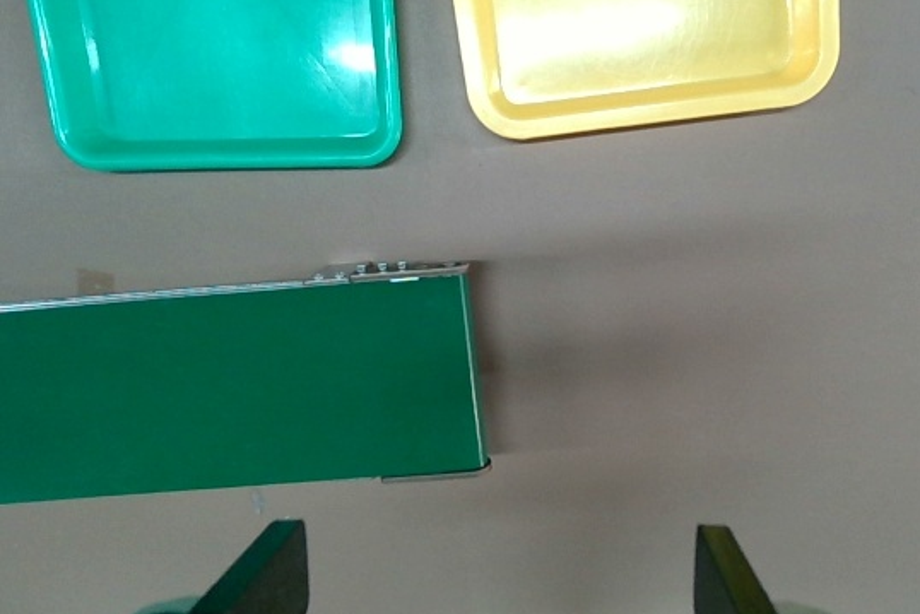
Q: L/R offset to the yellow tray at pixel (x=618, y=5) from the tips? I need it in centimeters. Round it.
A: 6 centimeters right
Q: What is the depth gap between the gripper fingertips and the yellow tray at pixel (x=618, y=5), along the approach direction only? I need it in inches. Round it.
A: 14 inches
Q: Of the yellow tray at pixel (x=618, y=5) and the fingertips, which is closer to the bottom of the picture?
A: the fingertips
